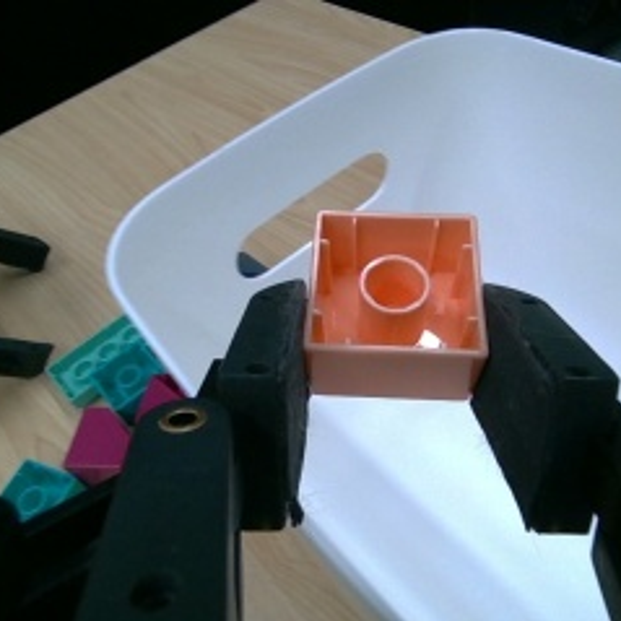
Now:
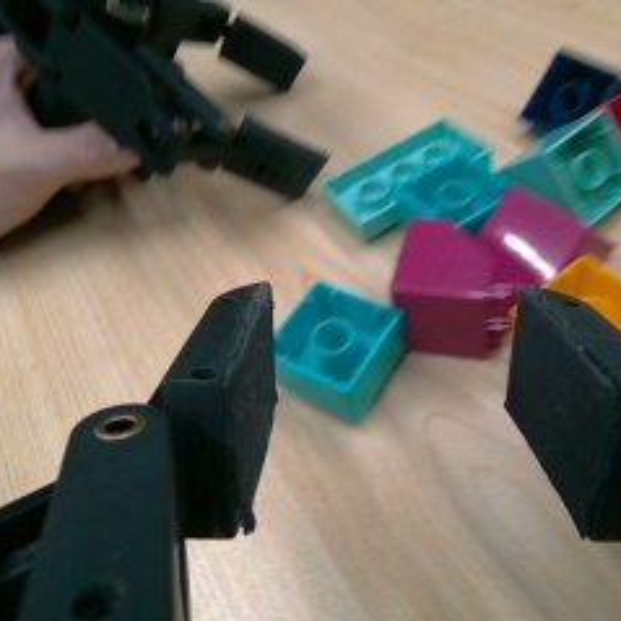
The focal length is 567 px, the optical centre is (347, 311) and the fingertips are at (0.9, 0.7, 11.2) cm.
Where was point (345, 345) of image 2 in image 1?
[39, 505]
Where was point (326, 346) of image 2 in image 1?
[27, 508]
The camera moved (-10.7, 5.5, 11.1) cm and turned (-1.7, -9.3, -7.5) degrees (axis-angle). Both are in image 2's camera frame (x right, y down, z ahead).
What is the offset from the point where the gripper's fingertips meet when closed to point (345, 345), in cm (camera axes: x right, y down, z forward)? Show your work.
Match in image 1: (39, 505)
Lens distortion: small
Without the rotation = (39, 505) rotated by (1.7, 9.3, 7.5) degrees = (132, 441)
Disparity in x = 132 − 345 = -213 px
Pixels from centre = 132 − 347 = -215 px
Depth = (focal length × move right − pixels from centre × move ahead) / disparity = (567 × (-10.7) − (-215) × 11.1) / (-213) = (-6066.9 − (-2386.5)) / (-213) = -3680.4 / (-213) = 17.3 cm
Right of the camera = (x − centre x) × depth / focal length = (345 − 347) × 17.3 / 567 = -0.1 cm
Down from the camera = (y − centre y) × depth / focal length = (345 − 311) × 17.3 / 567 = 1.0 cm
From the fingertips = (right, down, depth) − fingertips = (-0.1, 1.0, 17.3) − (0.9, 0.7, 11.2) = (-1.0, 0.3, 6.1) cm
Between the fingers? no
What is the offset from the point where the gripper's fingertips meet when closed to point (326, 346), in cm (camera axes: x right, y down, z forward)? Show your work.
Match in image 1: (27, 508)
Lens distortion: small
Without the rotation = (27, 508) rotated by (1.7, 9.3, 7.5) degrees = (122, 441)
Disparity in x = 122 − 326 = -204 px
Pixels from centre = 122 − 347 = -225 px
Depth = (focal length × move right − pixels from centre × move ahead) / disparity = (567 × (-10.7) − (-225) × 11.1) / (-204) = (-6066.9 − (-2497.5)) / (-204) = -3569.4 / (-204) = 17.5 cm
Right of the camera = (x − centre x) × depth / focal length = (326 − 347) × 17.5 / 567 = -0.6 cm
Down from the camera = (y − centre y) × depth / focal length = (346 − 311) × 17.5 / 567 = 1.1 cm
From the fingertips = (right, down, depth) − fingertips = (-0.6, 1.1, 17.5) − (0.9, 0.7, 11.2) = (-1.5, 0.4, 6.3) cm
Between the fingers? no
